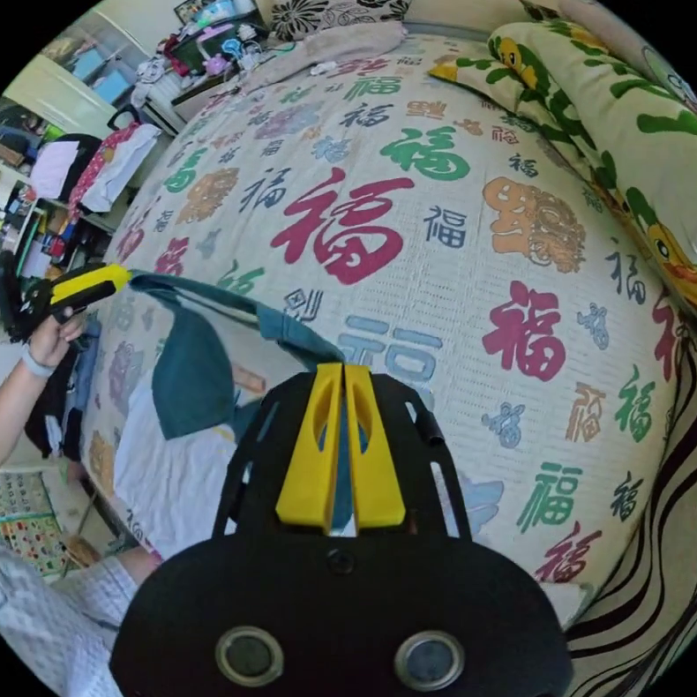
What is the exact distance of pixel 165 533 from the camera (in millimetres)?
293

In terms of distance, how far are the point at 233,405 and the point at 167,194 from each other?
574 mm

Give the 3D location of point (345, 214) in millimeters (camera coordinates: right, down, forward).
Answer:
(-4, -180, 309)

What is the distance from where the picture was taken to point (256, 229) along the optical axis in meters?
0.340

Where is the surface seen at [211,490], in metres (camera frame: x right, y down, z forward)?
(-0.196, 0.199, 0.283)

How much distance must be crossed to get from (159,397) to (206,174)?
1.590 ft

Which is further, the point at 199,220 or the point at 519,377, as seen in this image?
the point at 199,220

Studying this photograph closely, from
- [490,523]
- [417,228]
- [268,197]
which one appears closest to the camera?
[490,523]

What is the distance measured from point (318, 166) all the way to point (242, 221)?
152mm

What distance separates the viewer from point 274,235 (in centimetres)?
32.9

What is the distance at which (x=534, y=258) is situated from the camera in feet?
0.824

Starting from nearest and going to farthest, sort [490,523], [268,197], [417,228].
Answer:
[490,523]
[417,228]
[268,197]

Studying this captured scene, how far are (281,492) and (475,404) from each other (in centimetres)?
23.5

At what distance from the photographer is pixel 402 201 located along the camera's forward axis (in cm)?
29.7

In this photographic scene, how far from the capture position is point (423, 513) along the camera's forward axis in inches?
2.11

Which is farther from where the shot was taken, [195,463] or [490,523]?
[195,463]

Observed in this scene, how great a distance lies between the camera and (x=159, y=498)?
12.03 inches

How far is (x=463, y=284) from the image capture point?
0.262m

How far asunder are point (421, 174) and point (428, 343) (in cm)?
24.9

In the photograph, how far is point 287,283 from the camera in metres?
0.307

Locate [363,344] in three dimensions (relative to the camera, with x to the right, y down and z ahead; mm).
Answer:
(17, -5, 273)

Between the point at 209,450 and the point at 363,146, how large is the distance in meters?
0.521
